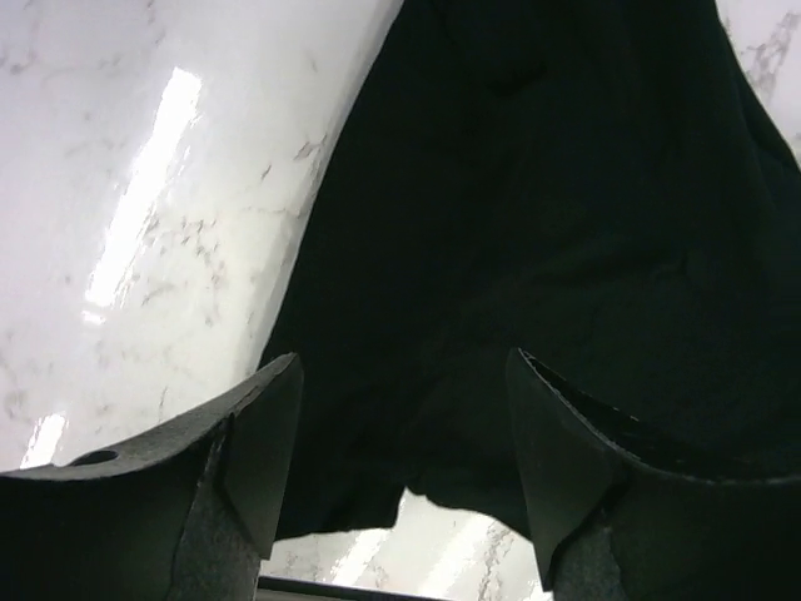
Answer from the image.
What forward distance along the gripper's axis separates the fingertips from the black cloth @ (563, 180) in mm? Just the number.
Answer:
151
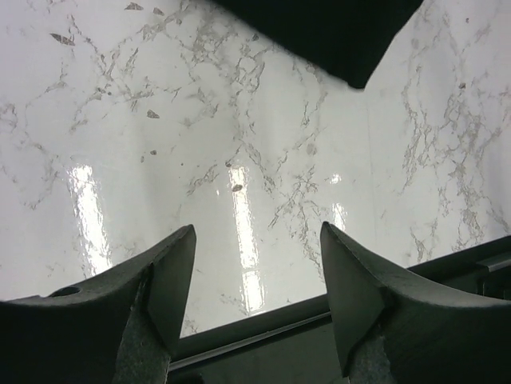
What forward distance along the gripper's axis separates the fingertips from the black cloth @ (345, 36) in mm? Just the number.
Answer:
260
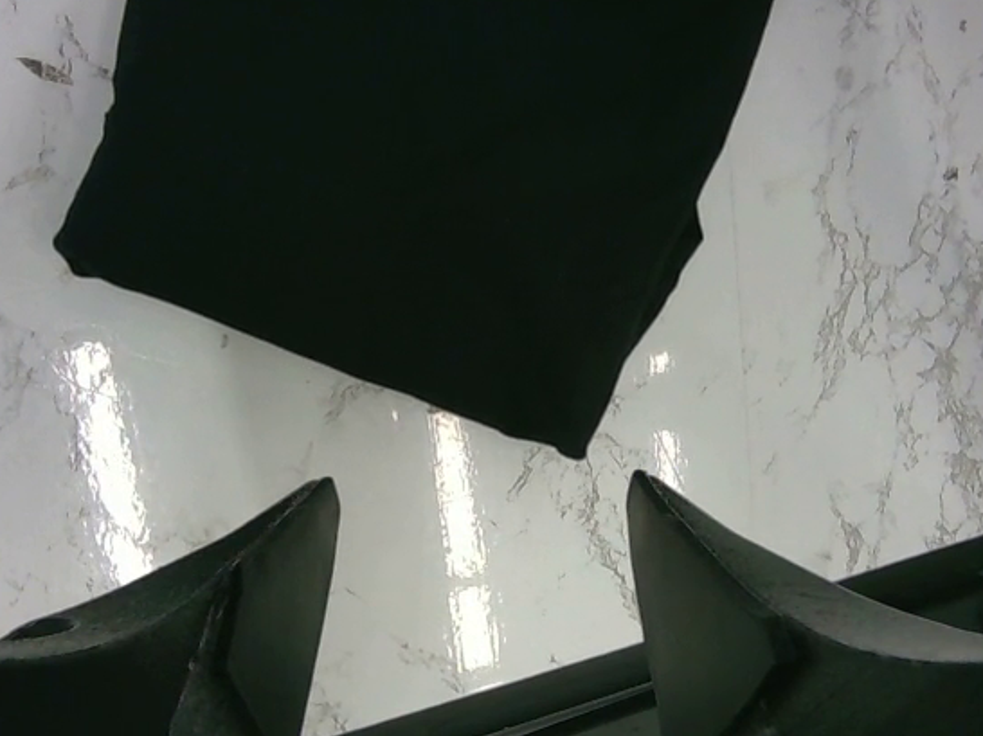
What forward distance along the gripper's axis separates the fingertips from the black cloth @ (427, 180) in mm? Just the number.
Answer:
175
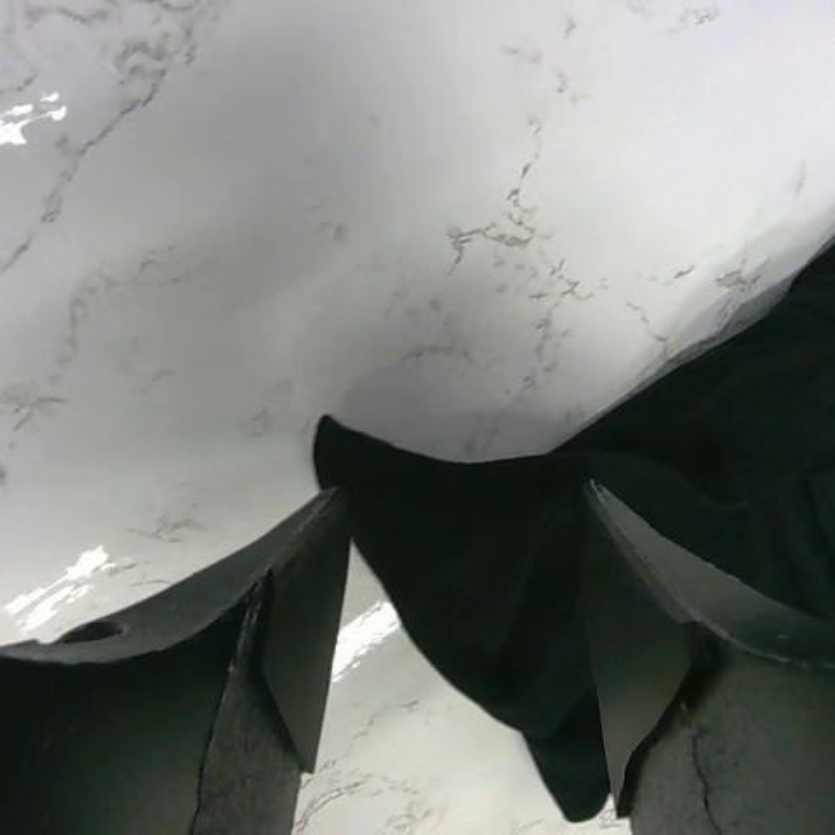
What forward distance along the gripper's axis separates the fingertips from the black cloth @ (827, 456) in mm? Just the number.
Answer:
65
